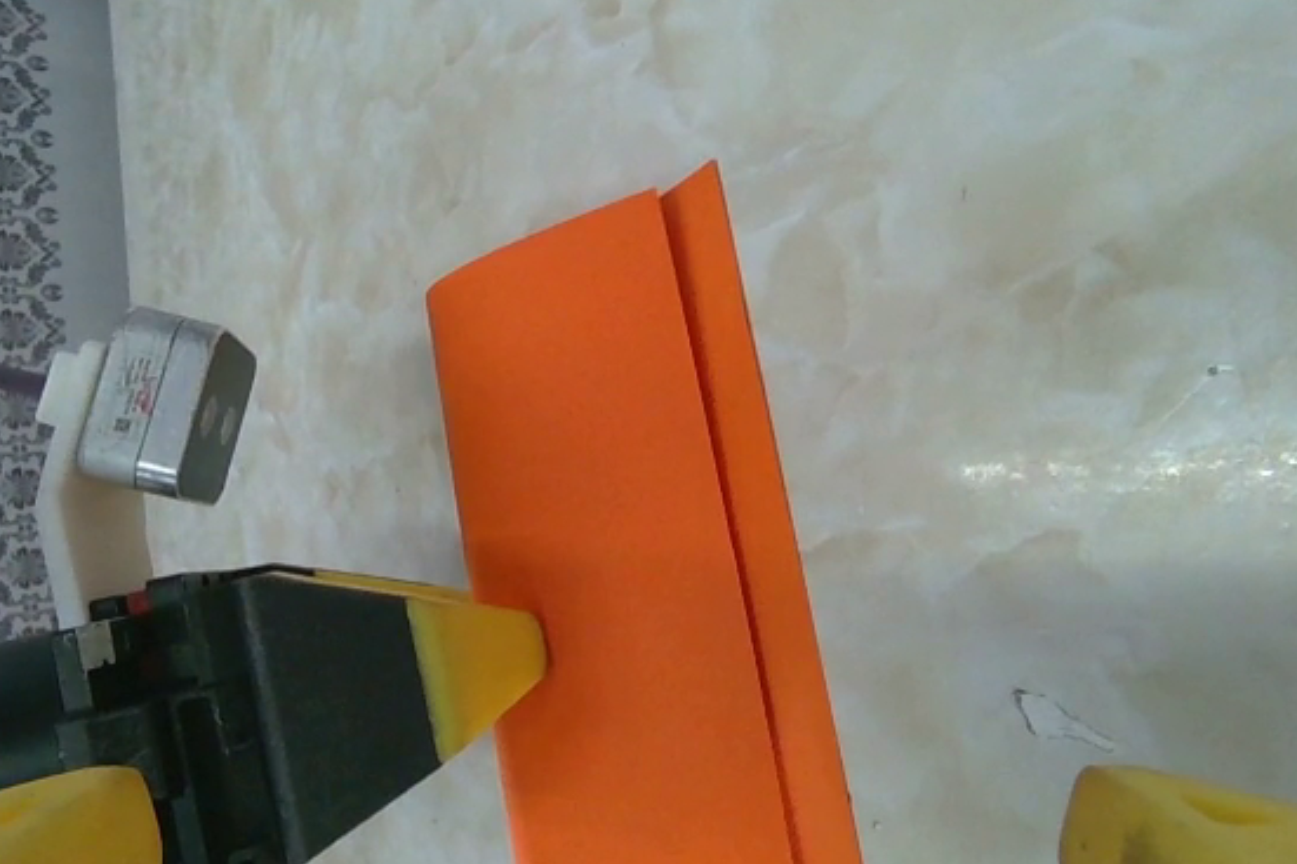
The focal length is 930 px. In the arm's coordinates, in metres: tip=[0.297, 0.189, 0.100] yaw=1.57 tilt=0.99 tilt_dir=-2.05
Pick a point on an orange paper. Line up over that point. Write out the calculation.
Orange paper: at (669, 761)
Where the gripper would land: (1061, 666)
Error right in the picture ≈ -0.080 m
Error up in the picture ≈ -0.037 m
Picture right, in the arm's axes = (cos(yaw), sin(yaw)) = (cos(1.57), sin(1.57)) = (0.001, 1.000)
Picture up, in the arm's axes = (-sin(yaw), cos(yaw)) = (-1.000, 0.001)
Move = error right * picture right + error up * picture up = -0.080 * (0.001, 1.000) + (-0.037) * (-1.000, 0.001) = (0.037, -0.080) m
New position = tip + move = (0.297, 0.189) + (0.037, -0.080) = (0.334, 0.109) m
Length of the move = sqrt(0.037^2 + (-0.080)^2) = 0.088 m
Already lined up (within 0.02 m)? 0.088 >= 0.02, so no
